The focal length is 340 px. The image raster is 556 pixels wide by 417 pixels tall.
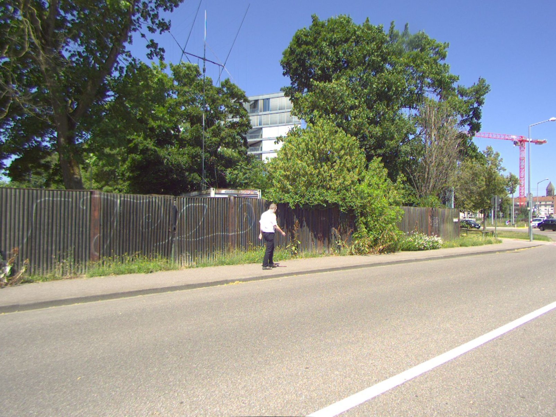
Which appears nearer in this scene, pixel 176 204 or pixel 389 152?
pixel 176 204

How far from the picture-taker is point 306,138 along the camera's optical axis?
16299mm

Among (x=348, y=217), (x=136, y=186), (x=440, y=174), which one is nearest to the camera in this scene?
(x=348, y=217)

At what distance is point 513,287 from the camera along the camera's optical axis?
7.46 m

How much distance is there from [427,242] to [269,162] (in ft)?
31.8

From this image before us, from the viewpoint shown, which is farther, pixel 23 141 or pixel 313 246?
pixel 23 141

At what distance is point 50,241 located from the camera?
8.05 meters

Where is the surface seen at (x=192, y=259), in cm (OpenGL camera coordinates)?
(-255, -145, -1016)

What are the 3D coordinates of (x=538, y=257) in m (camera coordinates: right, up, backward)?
(10.06, -1.82, -13.34)

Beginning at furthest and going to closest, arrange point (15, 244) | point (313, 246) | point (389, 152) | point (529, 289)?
point (389, 152)
point (313, 246)
point (15, 244)
point (529, 289)

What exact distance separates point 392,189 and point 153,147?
18.6 m

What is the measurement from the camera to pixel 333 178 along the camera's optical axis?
16.2 m

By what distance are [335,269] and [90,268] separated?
6467mm

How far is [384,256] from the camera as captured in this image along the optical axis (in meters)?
12.3

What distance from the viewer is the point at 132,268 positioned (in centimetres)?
887

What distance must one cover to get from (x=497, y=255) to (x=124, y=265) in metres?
14.0

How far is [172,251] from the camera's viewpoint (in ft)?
32.3

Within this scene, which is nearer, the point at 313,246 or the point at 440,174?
the point at 313,246

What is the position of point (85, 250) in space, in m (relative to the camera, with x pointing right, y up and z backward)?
(-4.83, -1.02, -8.50)

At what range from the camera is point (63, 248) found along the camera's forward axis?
26.8ft

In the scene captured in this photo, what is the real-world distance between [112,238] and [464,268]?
10088 mm

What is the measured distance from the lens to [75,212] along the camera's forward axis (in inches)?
331

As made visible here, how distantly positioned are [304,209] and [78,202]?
7.52 meters
